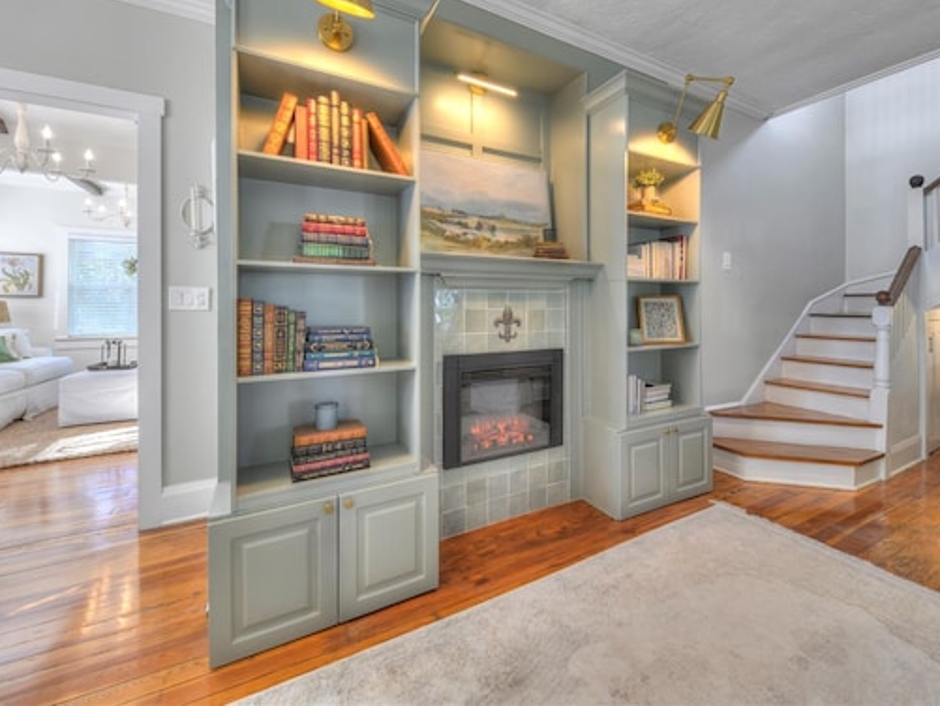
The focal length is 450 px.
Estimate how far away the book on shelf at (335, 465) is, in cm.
174.8
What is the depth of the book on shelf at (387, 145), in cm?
188.5
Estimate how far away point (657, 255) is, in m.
2.824
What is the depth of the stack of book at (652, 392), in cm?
269.9
